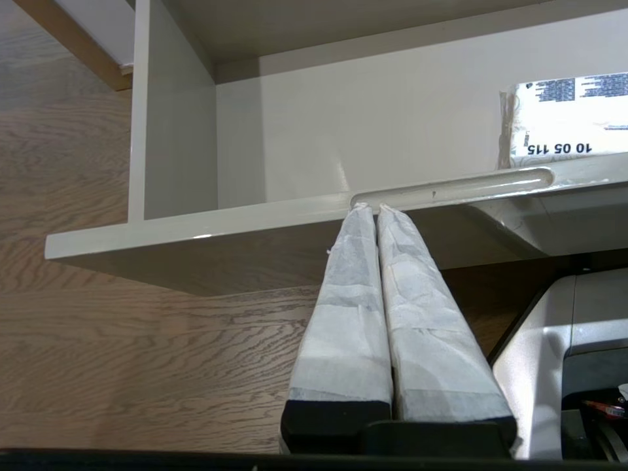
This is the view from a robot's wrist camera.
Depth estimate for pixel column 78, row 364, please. 98.5 centimeters
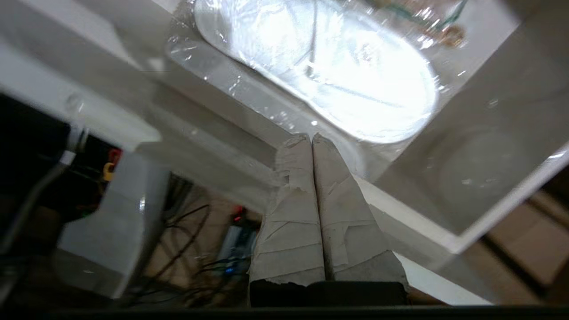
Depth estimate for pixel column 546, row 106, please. 25.3 centimeters
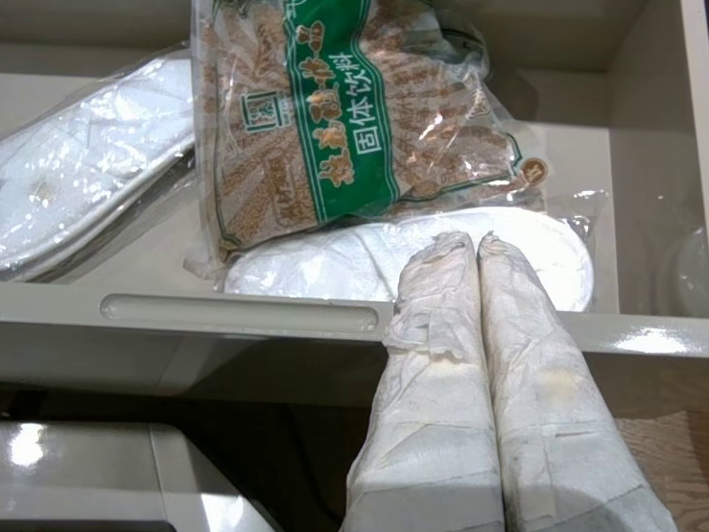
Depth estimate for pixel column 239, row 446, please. 82.6 centimeters
